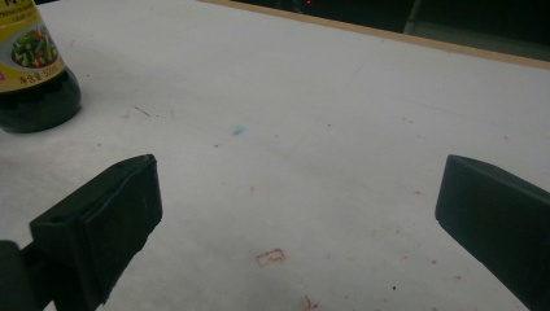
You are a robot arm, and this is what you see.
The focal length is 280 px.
Query: Can you tell how far pixel (182, 115) is from the camera? In cm, please. A rough figure will do. Number only.
Result: 23
Query: Estimate how far from the lens pixel (359, 127) is. In cm, please. A rough figure will do. Number only.
Result: 23
Query: Depth estimate for pixel (86, 16), please. In cm, please. A rough figure will do. Number only.
Result: 41
Query: Does pixel (514, 17) lie farther from the camera than pixel (372, 110)?
Result: Yes
Query: please estimate depth for pixel (65, 115)
In cm, please. A rough figure will do. Number only.
Result: 22
Query: How far is pixel (459, 283) from where the picture was taken? In cm, please. A rough figure will do. Number only.
Result: 14
Query: Judging from the image, how far is pixel (65, 115) from pixel (459, 283)? In cm, please. A rough figure will do. Number only.
Result: 28
Query: Please compute the straight-line distance between pixel (372, 110) and pixel (359, 127). In cm, please. A rough figure will do. Number only.
Result: 3
